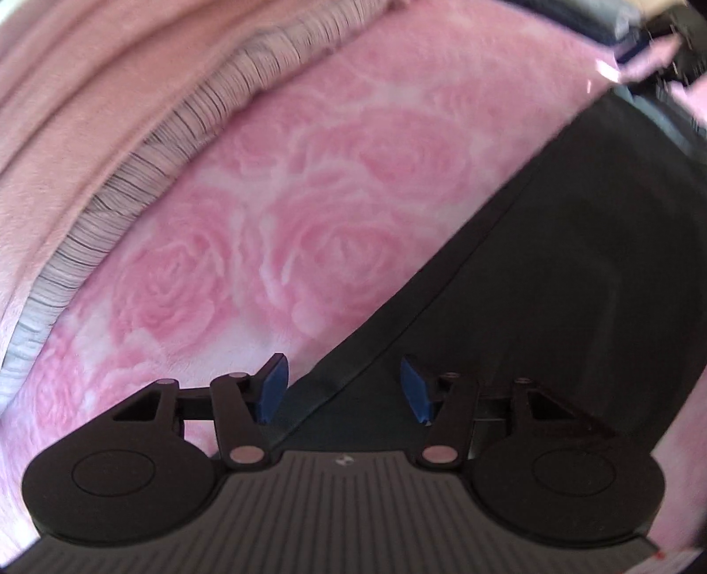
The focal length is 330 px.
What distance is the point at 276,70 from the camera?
11.50 inches

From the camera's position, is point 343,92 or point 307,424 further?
point 343,92

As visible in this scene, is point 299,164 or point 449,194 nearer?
point 449,194

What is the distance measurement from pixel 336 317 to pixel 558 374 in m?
0.141

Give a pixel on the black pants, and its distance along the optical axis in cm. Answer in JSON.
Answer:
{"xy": [553, 287], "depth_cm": 18.0}

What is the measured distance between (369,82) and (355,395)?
31.3 cm

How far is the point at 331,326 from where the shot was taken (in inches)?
8.03

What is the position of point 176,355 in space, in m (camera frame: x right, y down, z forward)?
(-0.119, 0.053, 0.210)

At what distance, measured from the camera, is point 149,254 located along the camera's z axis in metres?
0.255

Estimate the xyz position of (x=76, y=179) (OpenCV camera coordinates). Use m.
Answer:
(-0.212, -0.080, 0.189)

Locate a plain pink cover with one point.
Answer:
(66,88)

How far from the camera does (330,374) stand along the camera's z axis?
185 mm

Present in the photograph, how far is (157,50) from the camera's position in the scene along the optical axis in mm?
193

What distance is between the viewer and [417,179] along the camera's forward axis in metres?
0.245

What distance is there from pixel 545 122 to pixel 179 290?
36.5cm

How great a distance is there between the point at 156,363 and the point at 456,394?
8.29 inches

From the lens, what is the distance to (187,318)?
0.222 metres

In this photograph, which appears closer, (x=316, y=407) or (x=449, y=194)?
(x=316, y=407)

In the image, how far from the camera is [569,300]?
17.4 centimetres

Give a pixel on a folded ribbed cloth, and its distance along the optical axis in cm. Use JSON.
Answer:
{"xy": [146, 177], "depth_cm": 24.1}
